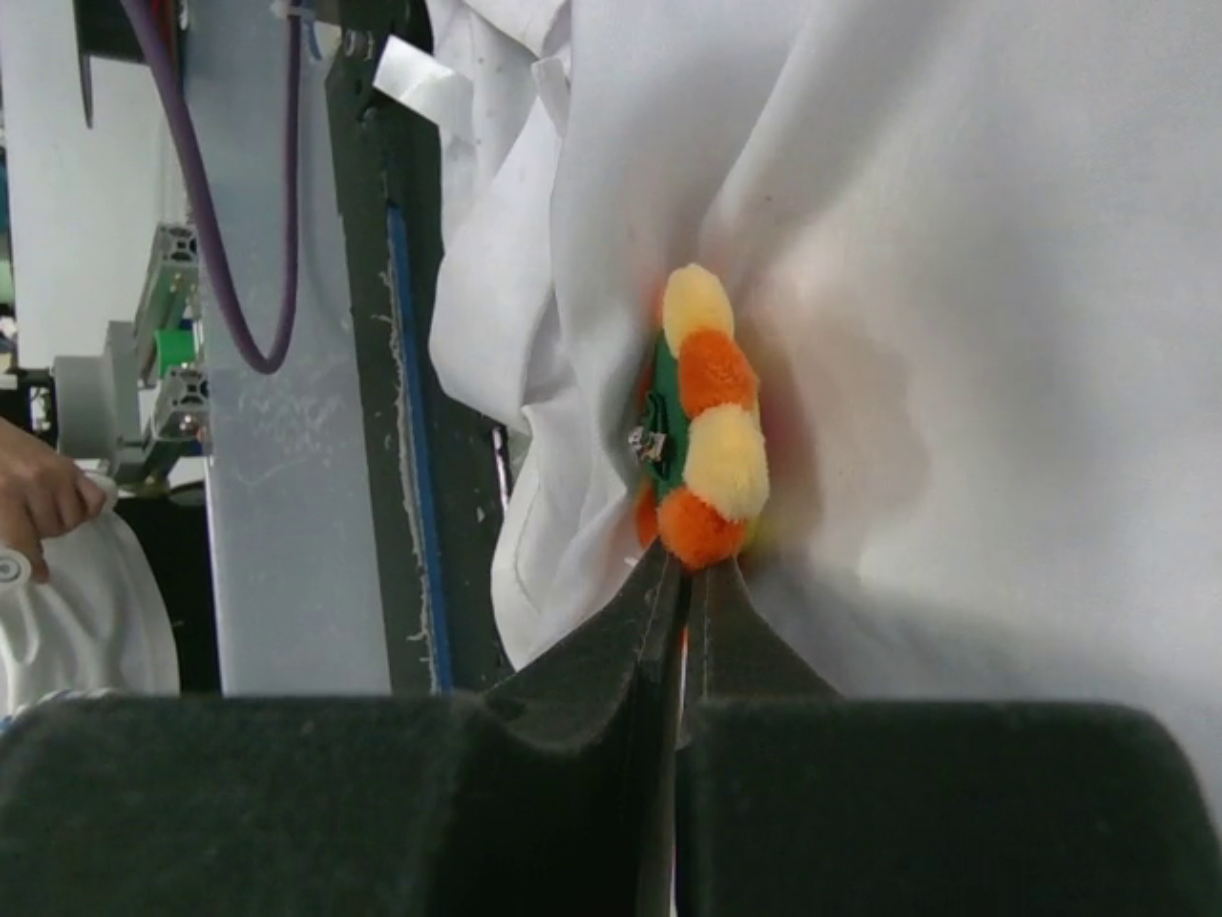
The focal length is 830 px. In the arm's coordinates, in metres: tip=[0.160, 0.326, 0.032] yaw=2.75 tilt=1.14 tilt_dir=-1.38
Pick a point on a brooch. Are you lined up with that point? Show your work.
Brooch: at (709, 449)
Where the gripper would land, going straight down: (762, 550)
Gap right in the image ≈ 0.019 m, after correcting for the viewing angle (in raw pixels, the point is left of the landing spot)
Gap up in the image ≈ 0.020 m
Image right, in the arm's axes = (cos(yaw), sin(yaw)) = (cos(2.75), sin(2.75)) = (-0.924, 0.382)
Image up, in the arm's axes = (-sin(yaw), cos(yaw)) = (-0.382, -0.924)
Move = gap right × image right + gap up × image up = 0.019 × (-0.924, 0.382) + 0.020 × (-0.382, -0.924) = (-0.025, -0.011) m
Goal = tip + move = (0.160, 0.326) + (-0.025, -0.011) = (0.135, 0.315) m
Distance to move = √((-0.025)² + (-0.011)²) = 0.027 m
Lined up (within 0.02 m)? 0.027 ≥ 0.02, so no
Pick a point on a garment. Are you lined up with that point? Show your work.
Garment: at (1142, 383)
Where the gripper would land, going straight down: (762, 550)
Gap right in the image ≈ 0.071 m
Gap up in the image ≈ 0.028 m
Image right, in the arm's axes = (cos(yaw), sin(yaw)) = (cos(2.75), sin(2.75)) = (-0.924, 0.382)
Image up, in the arm's axes = (-sin(yaw), cos(yaw)) = (-0.382, -0.924)
Move = gap right × image right + gap up × image up = 0.071 × (-0.924, 0.382) + 0.028 × (-0.382, -0.924) = (-0.076, 0.001) m
Goal = tip + move = (0.160, 0.326) + (-0.076, 0.001) = (0.084, 0.327) m
Distance to move = √((-0.076)² + 0.001²) = 0.076 m
Lined up (within 0.02 m)? 0.076 ≥ 0.02, so no
